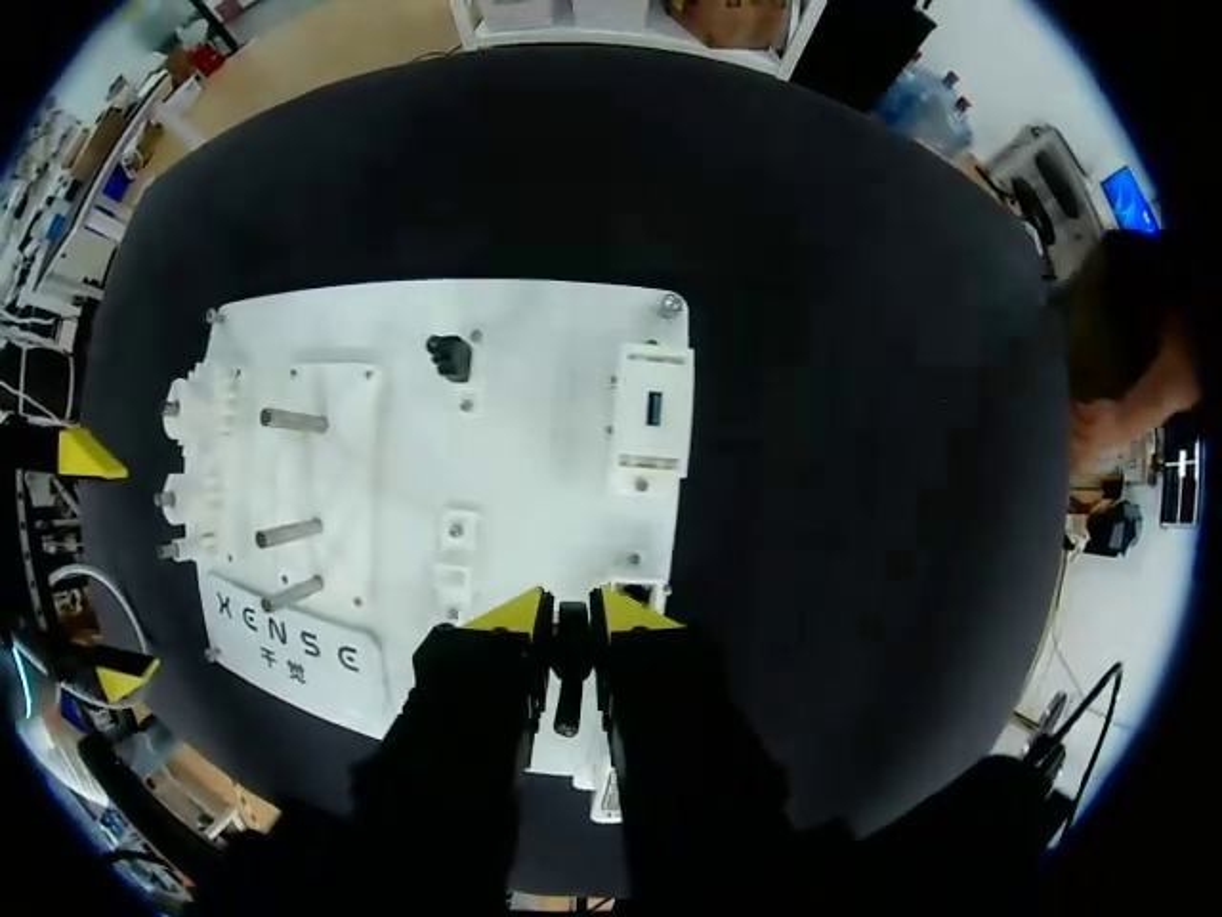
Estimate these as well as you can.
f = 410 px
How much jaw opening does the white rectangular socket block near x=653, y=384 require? 2.9 cm
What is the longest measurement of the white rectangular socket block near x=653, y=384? 6.0 cm
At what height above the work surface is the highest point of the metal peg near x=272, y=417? 5.3 cm
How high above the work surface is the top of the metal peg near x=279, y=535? 5.3 cm
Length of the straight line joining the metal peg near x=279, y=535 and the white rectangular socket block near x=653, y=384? 16.8 cm
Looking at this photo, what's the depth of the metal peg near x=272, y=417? 12.4 cm
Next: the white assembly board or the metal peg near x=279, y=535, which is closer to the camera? the metal peg
